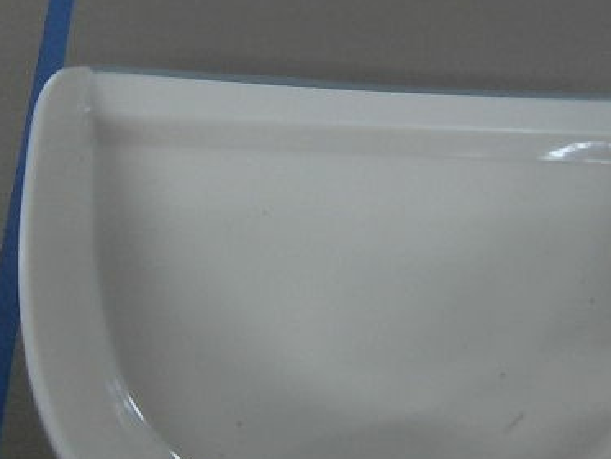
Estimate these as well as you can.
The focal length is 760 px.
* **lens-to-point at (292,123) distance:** 28.7 centimeters
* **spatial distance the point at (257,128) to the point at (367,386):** 10.3 centimeters
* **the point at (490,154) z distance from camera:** 29.1 centimeters
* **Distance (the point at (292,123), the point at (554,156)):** 10.3 centimeters
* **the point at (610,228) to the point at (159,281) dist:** 16.8 centimeters
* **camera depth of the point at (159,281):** 27.4 centimeters
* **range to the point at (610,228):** 28.1 centimeters
